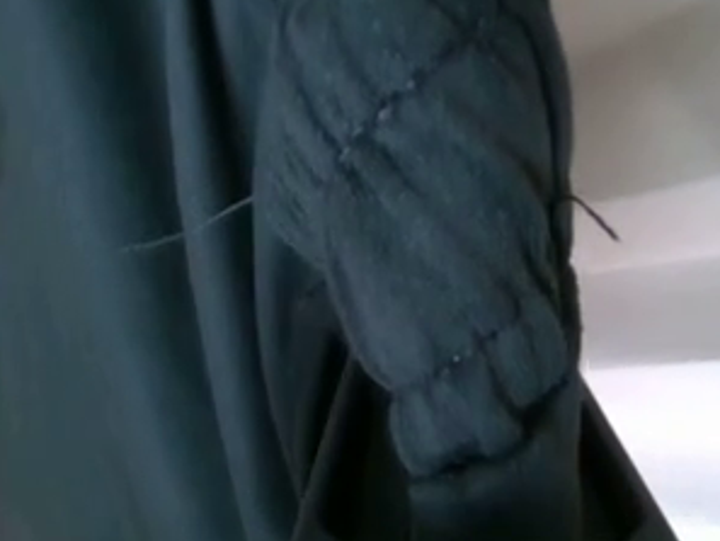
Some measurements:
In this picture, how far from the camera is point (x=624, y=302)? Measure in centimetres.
78.8
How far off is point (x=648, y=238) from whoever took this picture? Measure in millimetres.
723
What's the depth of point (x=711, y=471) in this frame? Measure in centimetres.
79.3
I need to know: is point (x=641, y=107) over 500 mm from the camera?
yep
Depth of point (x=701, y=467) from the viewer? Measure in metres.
0.804
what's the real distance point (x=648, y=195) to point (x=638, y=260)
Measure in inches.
3.0
